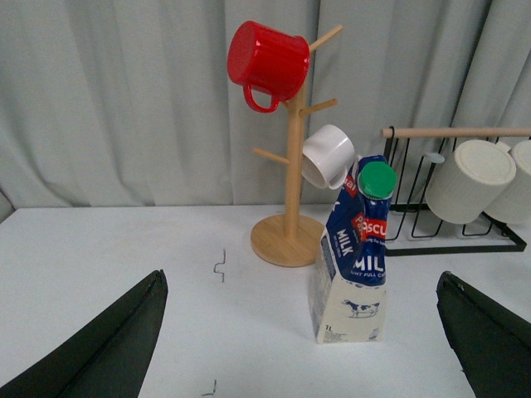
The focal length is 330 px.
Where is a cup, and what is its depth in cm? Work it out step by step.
Location: (268, 60)
Edges: (252, 108), (277, 31)
Span in pixels = sqrt((277 - 252)^2 + (108 - 31)^2) = 81 px
Actual span: about 8.1 cm
Depth = focal length * actual span / span in pixels = 330 * 8.1 / 81 = 33.0 cm
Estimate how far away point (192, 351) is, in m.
0.361
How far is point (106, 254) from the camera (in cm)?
50.3
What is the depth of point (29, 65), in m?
0.452
